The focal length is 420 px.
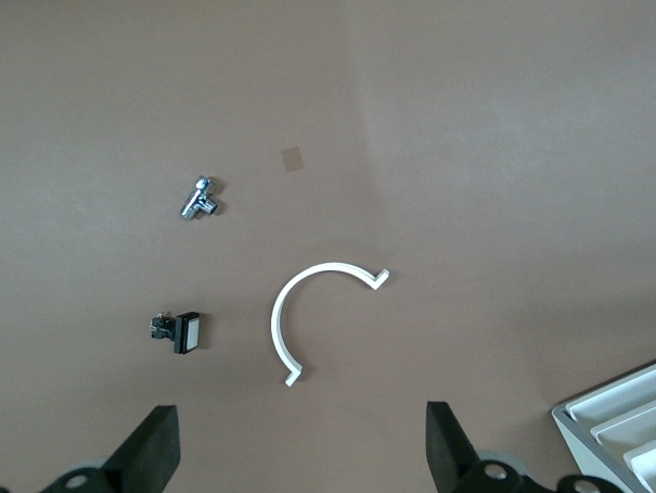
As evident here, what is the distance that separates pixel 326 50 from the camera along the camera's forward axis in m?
0.540

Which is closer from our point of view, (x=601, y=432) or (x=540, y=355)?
(x=601, y=432)

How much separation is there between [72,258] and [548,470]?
709 mm

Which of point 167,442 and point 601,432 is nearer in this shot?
point 167,442

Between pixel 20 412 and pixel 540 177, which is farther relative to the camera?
pixel 20 412

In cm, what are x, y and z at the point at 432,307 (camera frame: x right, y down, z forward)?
(13.7, 8.1, 55.1)

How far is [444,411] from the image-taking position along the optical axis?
13.9 centimetres

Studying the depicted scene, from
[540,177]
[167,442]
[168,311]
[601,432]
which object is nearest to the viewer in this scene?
[167,442]

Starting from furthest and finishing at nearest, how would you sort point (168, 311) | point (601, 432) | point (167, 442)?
point (168, 311) > point (601, 432) > point (167, 442)

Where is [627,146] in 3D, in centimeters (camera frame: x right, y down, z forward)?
(37.7, -12.6, 52.4)

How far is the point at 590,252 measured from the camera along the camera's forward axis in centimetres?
53.4

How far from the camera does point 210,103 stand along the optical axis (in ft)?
1.812

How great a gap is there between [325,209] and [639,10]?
454mm

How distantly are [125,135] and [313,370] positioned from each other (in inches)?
15.91

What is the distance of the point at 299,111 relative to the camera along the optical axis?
0.546m

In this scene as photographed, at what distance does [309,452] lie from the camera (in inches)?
22.55

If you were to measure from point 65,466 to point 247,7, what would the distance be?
682 millimetres

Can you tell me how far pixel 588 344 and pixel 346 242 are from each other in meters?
0.344

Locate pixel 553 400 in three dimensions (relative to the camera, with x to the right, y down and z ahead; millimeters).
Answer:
(300, 204, 549)

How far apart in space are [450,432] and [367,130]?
1.529 feet

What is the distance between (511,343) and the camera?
54.8 centimetres

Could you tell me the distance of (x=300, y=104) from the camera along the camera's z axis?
0.546 m

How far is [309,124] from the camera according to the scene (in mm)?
546
